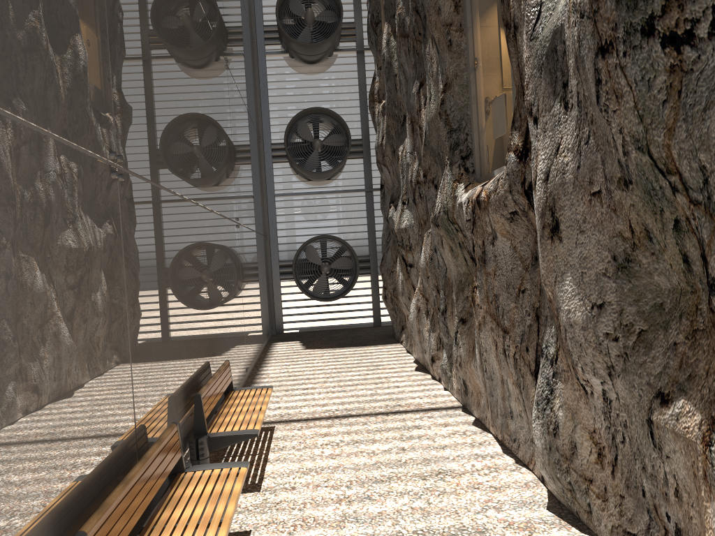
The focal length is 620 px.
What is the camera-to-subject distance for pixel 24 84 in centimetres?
262

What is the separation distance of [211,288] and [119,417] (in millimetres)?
3484

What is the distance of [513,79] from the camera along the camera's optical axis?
17.3 ft

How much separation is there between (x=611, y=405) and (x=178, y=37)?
5.04 m

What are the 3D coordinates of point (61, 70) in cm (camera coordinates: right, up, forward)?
(-145, 96, 302)

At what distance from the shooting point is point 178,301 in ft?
17.3

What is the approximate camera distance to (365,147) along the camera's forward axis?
16.2m

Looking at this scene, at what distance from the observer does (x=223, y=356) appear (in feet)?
24.6

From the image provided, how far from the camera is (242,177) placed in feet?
36.4

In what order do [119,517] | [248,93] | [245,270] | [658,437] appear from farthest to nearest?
1. [248,93]
2. [245,270]
3. [658,437]
4. [119,517]

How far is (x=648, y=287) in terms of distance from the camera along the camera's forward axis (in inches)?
133

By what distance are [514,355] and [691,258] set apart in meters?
2.42

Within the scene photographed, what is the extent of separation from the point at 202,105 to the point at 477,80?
315cm

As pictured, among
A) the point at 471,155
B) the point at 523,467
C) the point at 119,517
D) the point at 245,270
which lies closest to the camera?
the point at 119,517

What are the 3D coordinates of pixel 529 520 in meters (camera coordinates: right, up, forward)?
(1.18, -1.73, 4.23)

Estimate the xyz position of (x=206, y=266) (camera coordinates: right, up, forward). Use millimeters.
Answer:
(-1647, 11, 6747)

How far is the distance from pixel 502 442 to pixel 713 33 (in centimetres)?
431

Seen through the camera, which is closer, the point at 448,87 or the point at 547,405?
the point at 547,405

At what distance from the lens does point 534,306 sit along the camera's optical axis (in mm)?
4976

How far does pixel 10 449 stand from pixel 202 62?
6.03 m

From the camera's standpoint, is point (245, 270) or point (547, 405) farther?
point (245, 270)

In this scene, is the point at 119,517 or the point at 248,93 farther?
the point at 248,93

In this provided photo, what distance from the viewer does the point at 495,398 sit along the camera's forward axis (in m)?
5.98
